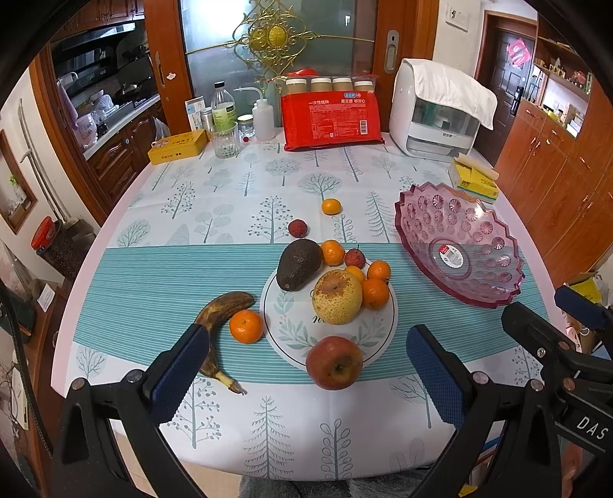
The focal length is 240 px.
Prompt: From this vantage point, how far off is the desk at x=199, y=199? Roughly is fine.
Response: 48 cm

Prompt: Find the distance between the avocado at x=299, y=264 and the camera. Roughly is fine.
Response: 32 cm

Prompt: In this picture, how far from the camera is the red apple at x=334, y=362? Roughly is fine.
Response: 24 cm

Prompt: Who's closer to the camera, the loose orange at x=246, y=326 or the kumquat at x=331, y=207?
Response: The loose orange

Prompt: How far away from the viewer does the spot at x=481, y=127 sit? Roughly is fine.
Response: 212 cm

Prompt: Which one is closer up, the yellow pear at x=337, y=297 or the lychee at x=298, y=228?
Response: The yellow pear

